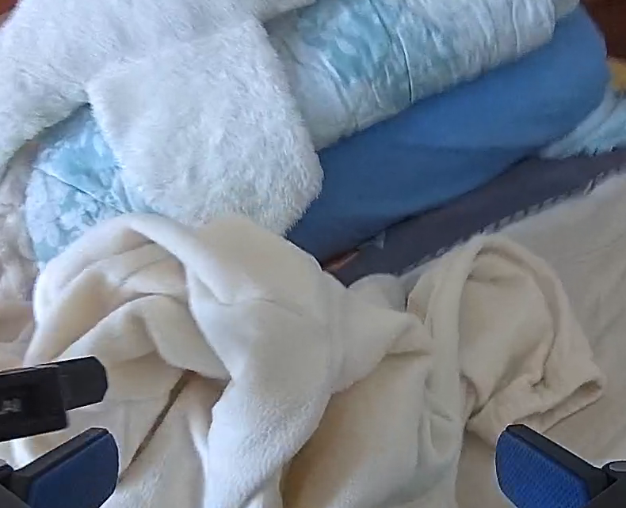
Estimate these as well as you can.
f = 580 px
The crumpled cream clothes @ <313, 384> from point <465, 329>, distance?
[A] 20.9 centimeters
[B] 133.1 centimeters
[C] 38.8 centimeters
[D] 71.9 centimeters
A

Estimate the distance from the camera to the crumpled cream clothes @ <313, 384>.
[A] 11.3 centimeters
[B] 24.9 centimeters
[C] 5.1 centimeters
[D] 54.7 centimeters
B

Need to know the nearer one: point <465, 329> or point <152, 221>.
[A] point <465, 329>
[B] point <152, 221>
B

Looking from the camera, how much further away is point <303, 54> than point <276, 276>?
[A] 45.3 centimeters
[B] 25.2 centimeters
B

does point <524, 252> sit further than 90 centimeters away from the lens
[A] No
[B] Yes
A

